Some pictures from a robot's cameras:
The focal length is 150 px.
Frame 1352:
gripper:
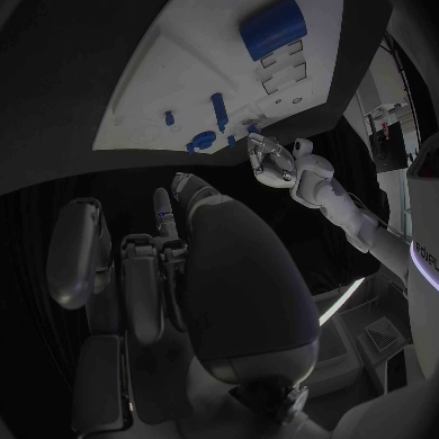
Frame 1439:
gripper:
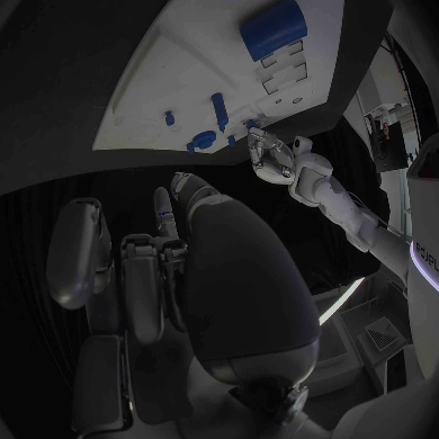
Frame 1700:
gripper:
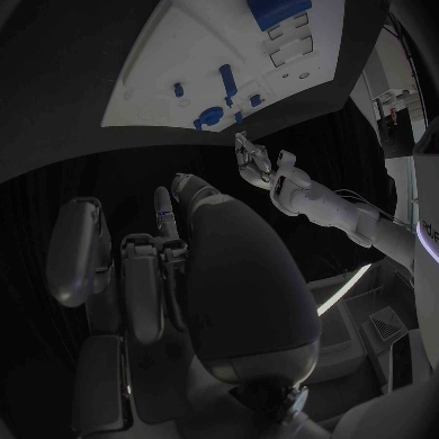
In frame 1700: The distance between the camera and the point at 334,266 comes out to 113 cm.
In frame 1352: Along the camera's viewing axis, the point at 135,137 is 24 cm out.
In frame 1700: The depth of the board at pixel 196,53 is 14 cm.
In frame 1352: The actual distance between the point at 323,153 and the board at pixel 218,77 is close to 131 cm.
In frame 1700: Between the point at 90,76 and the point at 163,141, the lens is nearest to the point at 90,76.
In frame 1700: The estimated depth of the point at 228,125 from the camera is 47 cm.
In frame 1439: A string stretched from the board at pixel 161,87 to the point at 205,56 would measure 6 cm.
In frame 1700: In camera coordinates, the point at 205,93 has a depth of 23 cm.
